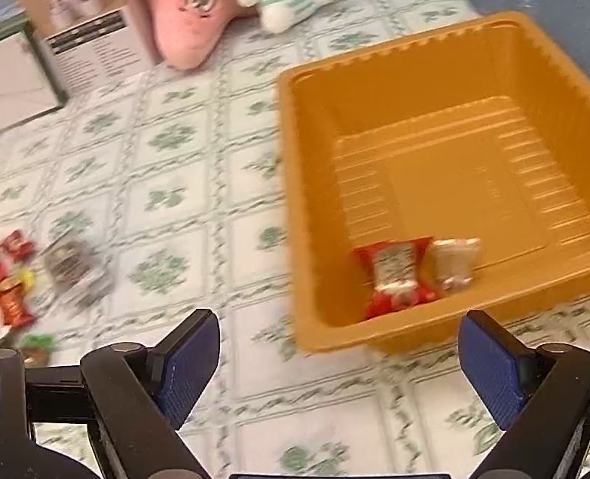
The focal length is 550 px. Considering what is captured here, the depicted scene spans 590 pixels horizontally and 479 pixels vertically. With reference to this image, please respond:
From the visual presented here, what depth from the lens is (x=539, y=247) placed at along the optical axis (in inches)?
13.15

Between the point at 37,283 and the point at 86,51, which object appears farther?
the point at 86,51

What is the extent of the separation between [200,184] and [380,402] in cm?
26.2

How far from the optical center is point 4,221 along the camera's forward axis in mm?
540

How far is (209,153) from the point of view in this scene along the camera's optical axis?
50.7cm

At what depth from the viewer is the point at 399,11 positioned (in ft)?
1.962

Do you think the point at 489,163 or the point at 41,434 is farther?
the point at 489,163

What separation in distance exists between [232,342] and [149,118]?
32.0 cm

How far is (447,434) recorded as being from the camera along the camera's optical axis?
273mm

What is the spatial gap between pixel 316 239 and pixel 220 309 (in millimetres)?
96

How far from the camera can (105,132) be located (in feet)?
1.968

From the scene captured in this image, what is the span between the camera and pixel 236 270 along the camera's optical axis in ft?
1.314

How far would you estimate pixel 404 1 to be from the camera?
61.6 cm

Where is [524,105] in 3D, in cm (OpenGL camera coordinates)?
(18.4, 10.6, -42.0)

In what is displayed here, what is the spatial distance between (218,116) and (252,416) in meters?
0.325

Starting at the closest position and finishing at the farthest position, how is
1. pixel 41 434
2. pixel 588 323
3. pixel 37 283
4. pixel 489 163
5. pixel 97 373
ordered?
pixel 97 373 → pixel 588 323 → pixel 41 434 → pixel 489 163 → pixel 37 283

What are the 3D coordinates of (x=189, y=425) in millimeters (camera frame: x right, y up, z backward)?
(-64, -112, -322)

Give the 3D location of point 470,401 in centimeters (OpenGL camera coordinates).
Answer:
(9.1, -8.7, -28.1)

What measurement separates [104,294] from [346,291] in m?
0.205

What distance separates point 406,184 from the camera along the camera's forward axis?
0.410 meters

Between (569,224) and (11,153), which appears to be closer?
(569,224)

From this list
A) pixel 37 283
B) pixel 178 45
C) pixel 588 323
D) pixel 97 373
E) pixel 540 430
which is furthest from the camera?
pixel 178 45
